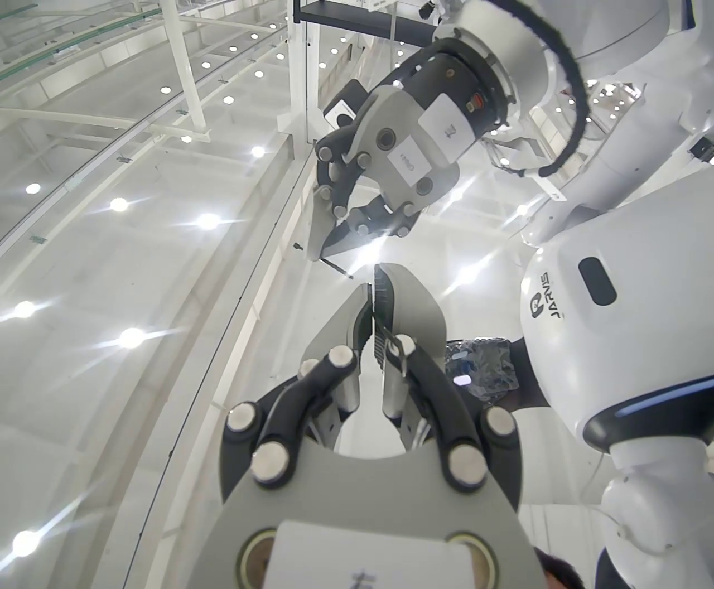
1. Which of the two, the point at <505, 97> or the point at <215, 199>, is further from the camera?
point at <215, 199>
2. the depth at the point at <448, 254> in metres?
4.18
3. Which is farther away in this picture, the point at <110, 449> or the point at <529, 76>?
point at <110, 449>
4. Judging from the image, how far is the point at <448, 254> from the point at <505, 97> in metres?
4.24
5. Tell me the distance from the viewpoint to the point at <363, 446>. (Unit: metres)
2.95
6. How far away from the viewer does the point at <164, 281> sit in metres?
3.32
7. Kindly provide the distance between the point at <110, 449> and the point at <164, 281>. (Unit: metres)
2.11
